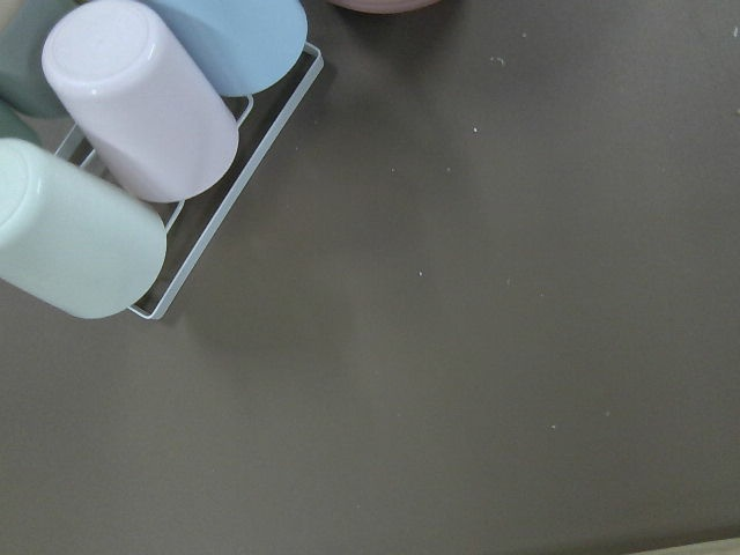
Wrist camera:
Q1. How far away does the spot at pixel (629,354) sit from the point where this was shot?
A1. approximately 354 mm

Q2. How far away does the spot at pixel (367,259) sit from the point where this was shot?
A2. approximately 374 mm

Q3. How far away does the spot at pixel (513,249) sit from the point where this was shot?
A3. approximately 368 mm

Q4. How far away does the spot at pixel (204,213) sit from the point where this was shot?
A4. approximately 385 mm

Q5. How far away does the spot at pixel (682,348) sit from the point where this was shot?
A5. approximately 352 mm

Q6. How far away does the spot at pixel (697,261) sit from the point where this was shot?
A6. approximately 358 mm

